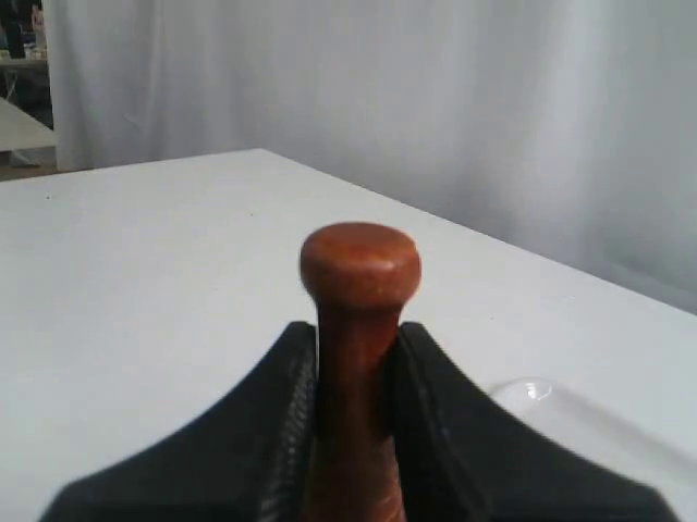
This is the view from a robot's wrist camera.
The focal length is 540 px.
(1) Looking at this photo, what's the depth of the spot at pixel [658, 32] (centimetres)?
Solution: 55.6cm, roughly.
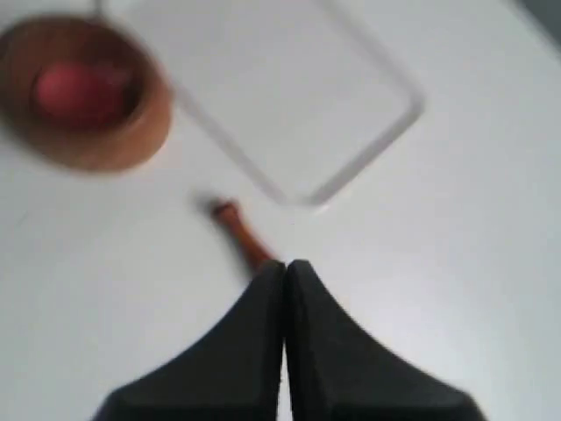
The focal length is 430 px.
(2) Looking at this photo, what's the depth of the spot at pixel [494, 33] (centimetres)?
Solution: 51.6cm, roughly.
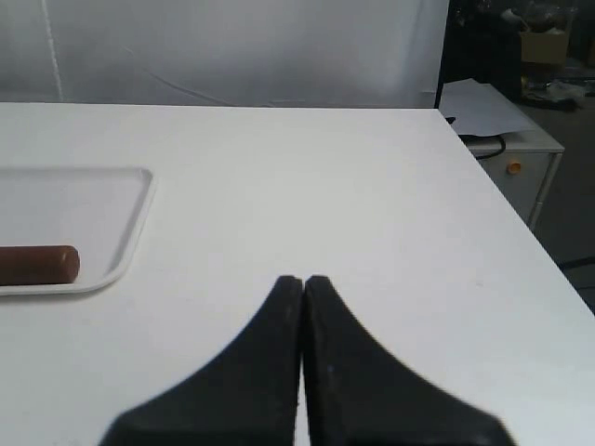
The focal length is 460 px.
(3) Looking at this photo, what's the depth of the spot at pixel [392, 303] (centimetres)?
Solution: 36.9cm, roughly.
